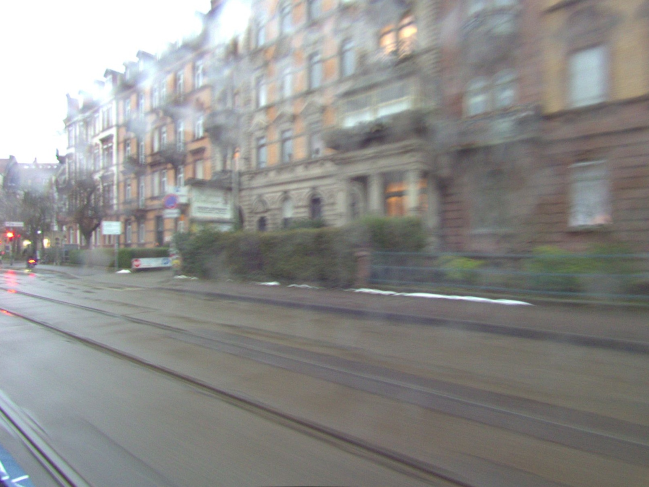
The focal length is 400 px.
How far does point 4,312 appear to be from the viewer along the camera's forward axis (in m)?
9.80

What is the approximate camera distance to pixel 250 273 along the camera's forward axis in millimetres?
16318

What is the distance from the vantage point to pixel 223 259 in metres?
17.1

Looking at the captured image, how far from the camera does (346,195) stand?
18.1m

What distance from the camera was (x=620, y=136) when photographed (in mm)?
13573

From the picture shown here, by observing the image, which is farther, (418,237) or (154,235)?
(154,235)

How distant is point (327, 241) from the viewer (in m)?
13.3

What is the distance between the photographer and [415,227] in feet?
48.9

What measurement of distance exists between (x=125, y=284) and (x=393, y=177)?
13176 mm

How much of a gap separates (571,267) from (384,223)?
5320mm

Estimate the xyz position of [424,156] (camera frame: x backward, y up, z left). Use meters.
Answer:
(-16.27, 3.38, -3.97)

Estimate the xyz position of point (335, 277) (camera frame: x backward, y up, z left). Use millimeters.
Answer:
(-13334, -1099, -358)

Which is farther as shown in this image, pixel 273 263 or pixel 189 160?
pixel 189 160

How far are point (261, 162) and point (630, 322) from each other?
69.7 feet

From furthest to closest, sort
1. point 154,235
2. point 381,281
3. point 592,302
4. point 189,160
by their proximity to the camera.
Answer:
point 154,235
point 189,160
point 381,281
point 592,302

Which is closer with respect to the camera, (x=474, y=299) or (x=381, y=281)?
(x=474, y=299)

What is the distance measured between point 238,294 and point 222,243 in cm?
428

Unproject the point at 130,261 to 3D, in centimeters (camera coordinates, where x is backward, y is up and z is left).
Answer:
(-2330, -103, 1143)

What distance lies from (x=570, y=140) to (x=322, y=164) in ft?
36.5

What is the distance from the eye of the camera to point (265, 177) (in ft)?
80.0

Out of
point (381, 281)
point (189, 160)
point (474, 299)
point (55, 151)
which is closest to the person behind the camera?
point (474, 299)

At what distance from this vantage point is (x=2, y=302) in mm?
11690

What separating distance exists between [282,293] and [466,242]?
324 inches
